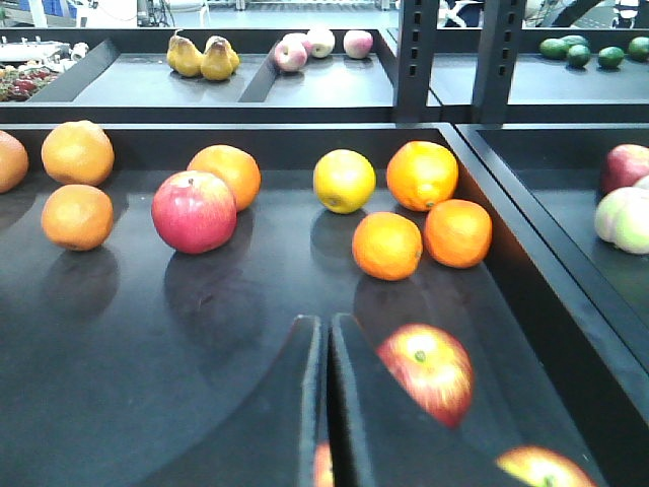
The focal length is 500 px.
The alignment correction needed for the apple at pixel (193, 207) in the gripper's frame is 0.13 metres left and 0.10 metres down.
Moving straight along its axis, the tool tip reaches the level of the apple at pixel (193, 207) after 0.41 metres.
